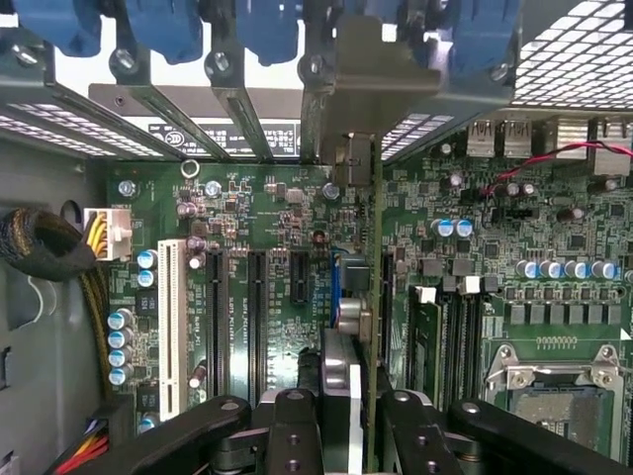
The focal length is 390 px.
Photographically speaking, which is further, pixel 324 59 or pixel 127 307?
pixel 127 307

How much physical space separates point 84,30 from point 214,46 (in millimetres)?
24

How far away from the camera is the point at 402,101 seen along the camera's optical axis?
0.09 metres

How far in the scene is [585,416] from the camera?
205 mm

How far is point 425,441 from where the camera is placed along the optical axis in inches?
3.25

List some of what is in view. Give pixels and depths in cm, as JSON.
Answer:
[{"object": "motherboard", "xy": [248, 218], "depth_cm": 19.3}, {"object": "gpu", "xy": [353, 318], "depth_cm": 13.3}]

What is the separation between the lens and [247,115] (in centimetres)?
11.0

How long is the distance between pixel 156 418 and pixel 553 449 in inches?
6.92

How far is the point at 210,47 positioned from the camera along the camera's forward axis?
81 mm

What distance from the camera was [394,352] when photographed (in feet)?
0.66

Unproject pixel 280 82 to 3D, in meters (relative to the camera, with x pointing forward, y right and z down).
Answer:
(0.088, -0.008, -0.036)

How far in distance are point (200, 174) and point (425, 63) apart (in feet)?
0.44

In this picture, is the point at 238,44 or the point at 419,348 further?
the point at 419,348

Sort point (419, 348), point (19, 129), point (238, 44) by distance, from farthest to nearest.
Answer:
point (419, 348), point (19, 129), point (238, 44)

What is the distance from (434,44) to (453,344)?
0.15 m

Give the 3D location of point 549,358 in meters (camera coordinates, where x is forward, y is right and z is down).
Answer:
(0.204, 0.124, 0.062)

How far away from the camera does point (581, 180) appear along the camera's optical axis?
19.9cm

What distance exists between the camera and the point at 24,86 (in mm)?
84
